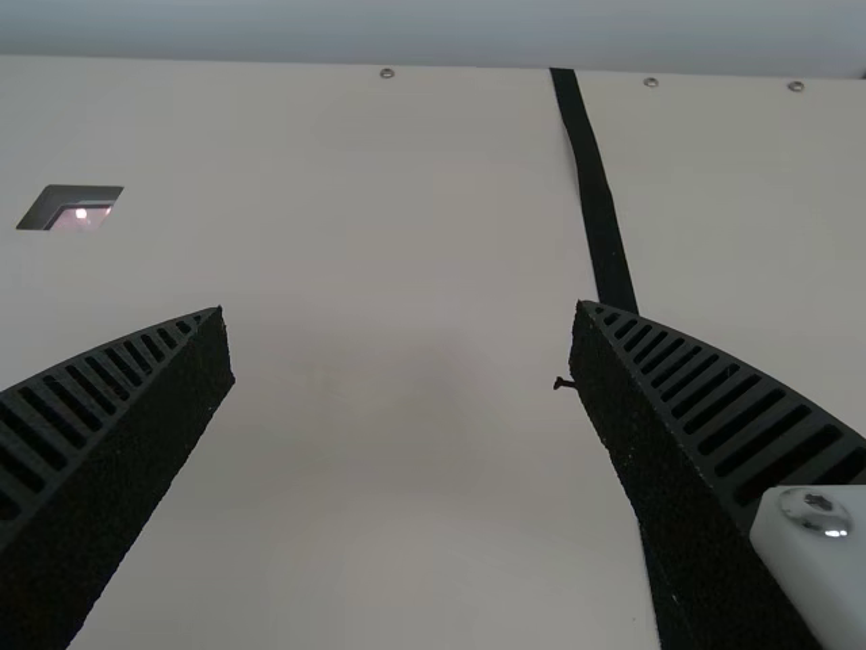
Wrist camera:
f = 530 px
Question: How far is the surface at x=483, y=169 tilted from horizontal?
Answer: 0 degrees

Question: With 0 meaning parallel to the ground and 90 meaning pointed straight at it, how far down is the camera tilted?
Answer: 53 degrees

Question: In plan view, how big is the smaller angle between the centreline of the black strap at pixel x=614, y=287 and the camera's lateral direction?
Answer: 88 degrees

